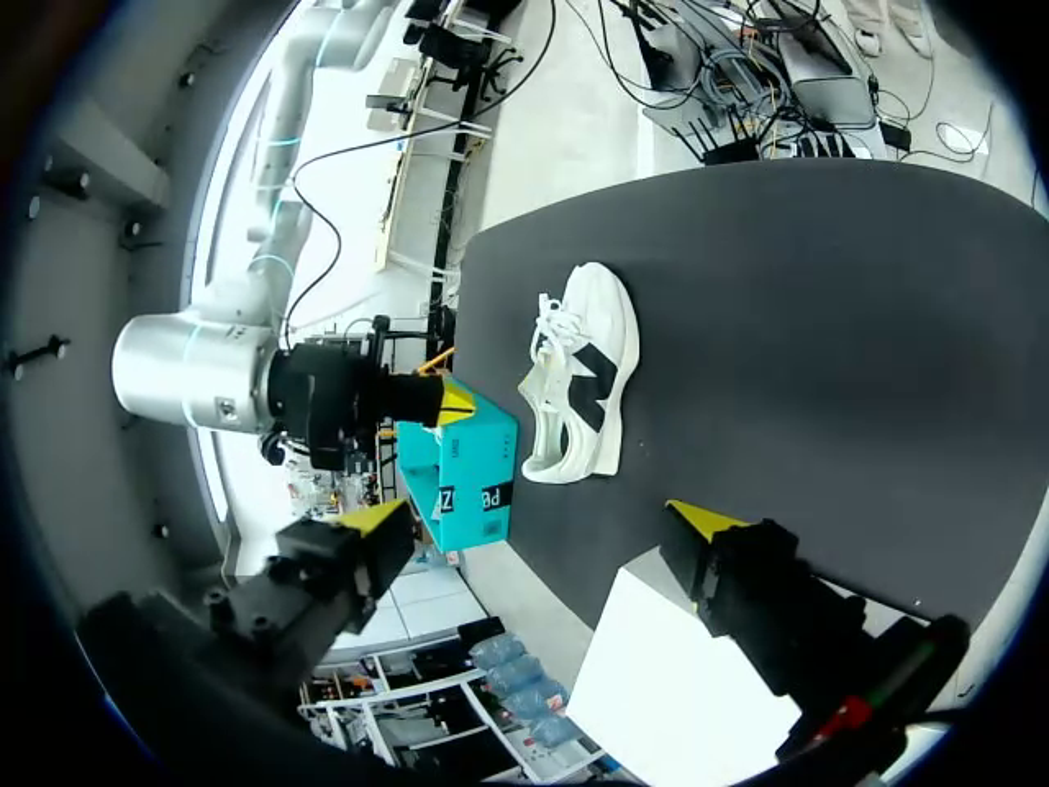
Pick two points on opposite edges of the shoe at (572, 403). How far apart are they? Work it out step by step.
Actual span ≈ 28.0 cm
Edge pixels: (557, 482), (599, 265)
Apparent span = √((599 − 557)² + (482 − 265)²) = 221 px
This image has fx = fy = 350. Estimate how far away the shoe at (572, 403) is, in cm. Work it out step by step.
Depth = focal length × actual span / apparent span = 350 × 28.0 / 221 = 44.3 cm
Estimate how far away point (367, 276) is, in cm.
291.0
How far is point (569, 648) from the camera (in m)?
1.72
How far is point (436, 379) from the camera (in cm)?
30.8
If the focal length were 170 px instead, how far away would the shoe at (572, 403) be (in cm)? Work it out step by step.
Depth = focal length × actual span / apparent span = 170 × 28.0 / 221 = 21.5 cm
